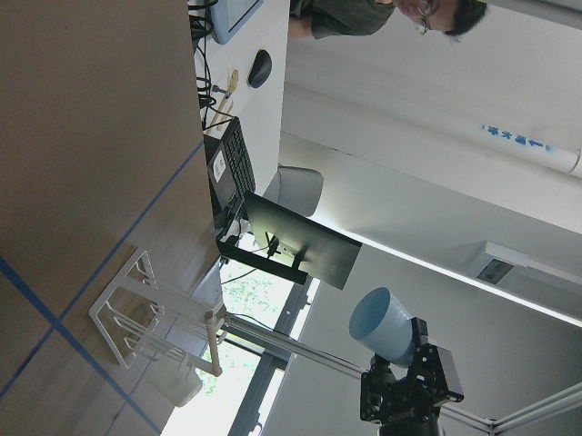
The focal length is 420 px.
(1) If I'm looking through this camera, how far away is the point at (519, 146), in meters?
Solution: 2.29 meters, roughly.
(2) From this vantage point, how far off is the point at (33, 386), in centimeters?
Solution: The camera is 56 centimeters from the point at (33, 386).
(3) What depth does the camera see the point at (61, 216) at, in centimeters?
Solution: 50 centimeters, roughly.
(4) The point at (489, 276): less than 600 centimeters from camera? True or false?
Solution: True.
